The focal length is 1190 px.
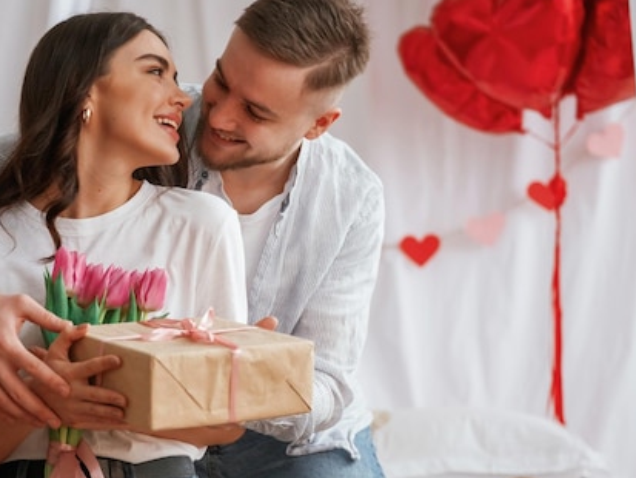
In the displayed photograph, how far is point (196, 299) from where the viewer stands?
5.35 feet

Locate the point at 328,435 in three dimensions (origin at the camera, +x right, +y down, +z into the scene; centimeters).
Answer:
(2, 35, 210)

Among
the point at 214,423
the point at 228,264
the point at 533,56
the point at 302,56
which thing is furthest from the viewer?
the point at 533,56

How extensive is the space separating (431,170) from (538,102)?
483 mm

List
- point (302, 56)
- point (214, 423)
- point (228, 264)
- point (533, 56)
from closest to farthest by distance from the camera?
point (214, 423)
point (228, 264)
point (302, 56)
point (533, 56)

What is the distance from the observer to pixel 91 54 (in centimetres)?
171

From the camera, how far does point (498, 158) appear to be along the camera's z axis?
3485mm

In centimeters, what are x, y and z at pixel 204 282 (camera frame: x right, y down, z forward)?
(-16, 6, 164)

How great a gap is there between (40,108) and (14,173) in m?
0.10

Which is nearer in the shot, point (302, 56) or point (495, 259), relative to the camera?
point (302, 56)

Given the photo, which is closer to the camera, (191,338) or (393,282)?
(191,338)

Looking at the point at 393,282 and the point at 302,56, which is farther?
the point at 393,282

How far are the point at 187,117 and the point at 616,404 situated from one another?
69.3 inches

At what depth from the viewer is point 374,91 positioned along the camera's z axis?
3.47m

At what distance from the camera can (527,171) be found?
3.47 meters

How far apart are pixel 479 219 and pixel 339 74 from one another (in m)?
1.41

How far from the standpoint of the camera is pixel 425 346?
3503 mm

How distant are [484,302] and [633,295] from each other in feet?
1.38

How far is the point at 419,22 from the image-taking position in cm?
342

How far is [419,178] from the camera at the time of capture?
137 inches

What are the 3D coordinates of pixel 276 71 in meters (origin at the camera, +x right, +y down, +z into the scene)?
(-0.07, -0.28, 2.03)

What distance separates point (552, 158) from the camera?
3479 millimetres

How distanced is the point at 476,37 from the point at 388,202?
24.8 inches
